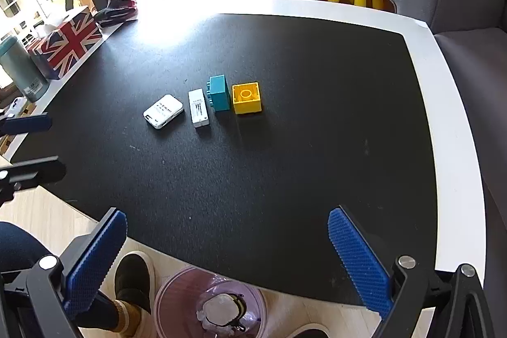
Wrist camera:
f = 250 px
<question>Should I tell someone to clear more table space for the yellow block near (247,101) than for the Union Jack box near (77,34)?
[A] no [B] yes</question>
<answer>[A]</answer>
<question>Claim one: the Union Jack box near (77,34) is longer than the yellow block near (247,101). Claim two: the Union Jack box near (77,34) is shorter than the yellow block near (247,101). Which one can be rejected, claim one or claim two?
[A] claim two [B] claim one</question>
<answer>[A]</answer>
